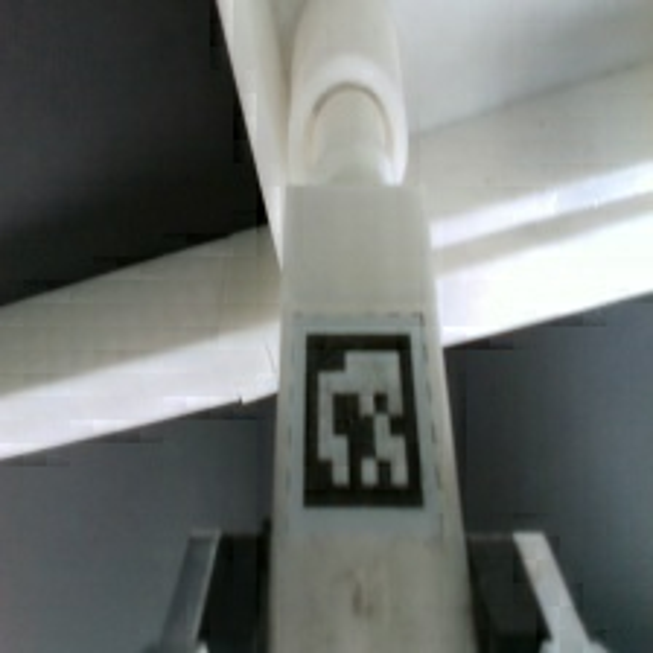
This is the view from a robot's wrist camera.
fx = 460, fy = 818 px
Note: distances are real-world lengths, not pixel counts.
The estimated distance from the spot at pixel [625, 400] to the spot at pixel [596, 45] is 12.2 cm.
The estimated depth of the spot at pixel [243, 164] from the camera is 16.5 cm.
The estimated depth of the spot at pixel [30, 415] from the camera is 17.8 cm.
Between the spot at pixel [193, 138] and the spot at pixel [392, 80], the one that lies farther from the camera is the spot at pixel [193, 138].
